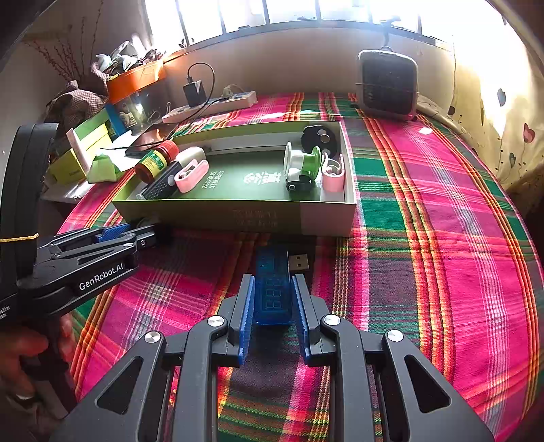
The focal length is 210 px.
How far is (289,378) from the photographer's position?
9.6 centimetres

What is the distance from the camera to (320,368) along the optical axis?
0.318 feet

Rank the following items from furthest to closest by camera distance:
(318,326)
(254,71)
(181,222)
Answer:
1. (254,71)
2. (181,222)
3. (318,326)

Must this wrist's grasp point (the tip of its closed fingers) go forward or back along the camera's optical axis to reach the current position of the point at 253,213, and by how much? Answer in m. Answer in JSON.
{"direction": "forward", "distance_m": 0.022}

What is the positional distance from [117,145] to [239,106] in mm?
284

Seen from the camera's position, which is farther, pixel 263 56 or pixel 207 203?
pixel 263 56

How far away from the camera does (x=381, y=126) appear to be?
0.280 meters

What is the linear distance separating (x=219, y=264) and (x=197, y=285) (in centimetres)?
2.3

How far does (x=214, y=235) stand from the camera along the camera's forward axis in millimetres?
175

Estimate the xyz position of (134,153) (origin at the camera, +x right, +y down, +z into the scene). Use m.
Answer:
(-0.255, -0.140, 0.315)

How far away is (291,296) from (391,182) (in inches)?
6.27

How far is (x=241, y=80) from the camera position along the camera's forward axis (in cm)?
50.8

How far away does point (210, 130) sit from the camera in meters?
0.256

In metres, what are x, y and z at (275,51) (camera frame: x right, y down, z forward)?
(0.015, -0.484, 0.422)

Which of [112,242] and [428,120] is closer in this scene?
[112,242]

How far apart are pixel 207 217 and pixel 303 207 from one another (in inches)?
3.06

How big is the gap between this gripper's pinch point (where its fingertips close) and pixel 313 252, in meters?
0.041

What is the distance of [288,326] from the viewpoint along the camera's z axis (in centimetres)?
11.8

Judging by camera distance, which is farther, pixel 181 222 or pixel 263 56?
pixel 263 56

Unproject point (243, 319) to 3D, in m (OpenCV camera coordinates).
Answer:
(-0.011, 0.038, 0.081)

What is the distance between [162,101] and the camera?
566 mm

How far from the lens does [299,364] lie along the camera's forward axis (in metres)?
0.100

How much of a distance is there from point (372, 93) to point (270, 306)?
0.376 meters

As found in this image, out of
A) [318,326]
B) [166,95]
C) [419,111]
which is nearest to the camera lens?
[318,326]

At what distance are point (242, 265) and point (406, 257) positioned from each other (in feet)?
0.405

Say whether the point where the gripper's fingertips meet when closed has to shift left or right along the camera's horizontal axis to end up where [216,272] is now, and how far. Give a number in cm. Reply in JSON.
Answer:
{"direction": "left", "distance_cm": 4.2}

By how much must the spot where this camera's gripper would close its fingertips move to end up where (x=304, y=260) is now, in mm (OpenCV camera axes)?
(23, -14, 17)
